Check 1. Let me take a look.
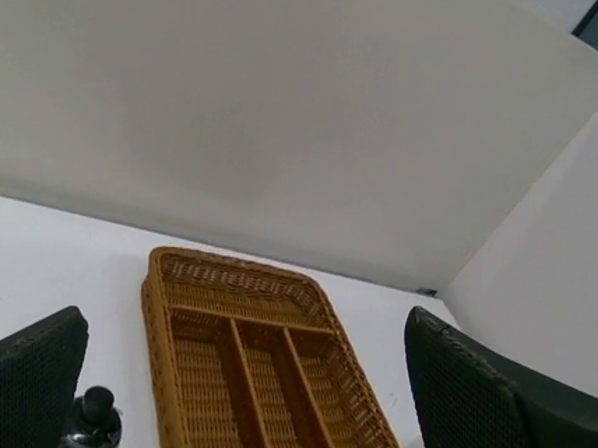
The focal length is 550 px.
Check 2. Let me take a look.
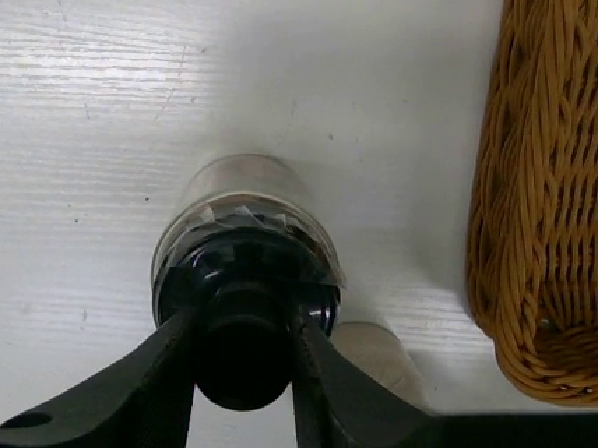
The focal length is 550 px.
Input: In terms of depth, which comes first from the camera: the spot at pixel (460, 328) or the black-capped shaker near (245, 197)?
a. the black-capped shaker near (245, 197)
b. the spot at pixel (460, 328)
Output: a
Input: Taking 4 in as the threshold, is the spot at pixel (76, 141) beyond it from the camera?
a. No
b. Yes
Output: b
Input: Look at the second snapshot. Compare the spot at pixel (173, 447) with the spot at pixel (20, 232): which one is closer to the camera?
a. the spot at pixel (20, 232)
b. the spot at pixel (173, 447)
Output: b
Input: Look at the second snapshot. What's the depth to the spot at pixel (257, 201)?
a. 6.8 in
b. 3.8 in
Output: a
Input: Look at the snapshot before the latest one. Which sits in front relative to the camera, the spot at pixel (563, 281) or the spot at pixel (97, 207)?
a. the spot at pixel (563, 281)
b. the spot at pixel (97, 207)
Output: b
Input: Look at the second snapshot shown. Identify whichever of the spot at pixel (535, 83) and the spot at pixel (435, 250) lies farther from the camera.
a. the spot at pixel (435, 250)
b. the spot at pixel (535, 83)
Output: a
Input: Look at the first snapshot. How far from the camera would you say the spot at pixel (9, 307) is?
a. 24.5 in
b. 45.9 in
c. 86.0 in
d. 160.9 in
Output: a
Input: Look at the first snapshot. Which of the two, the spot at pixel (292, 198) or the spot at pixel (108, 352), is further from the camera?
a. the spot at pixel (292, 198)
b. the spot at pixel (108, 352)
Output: a
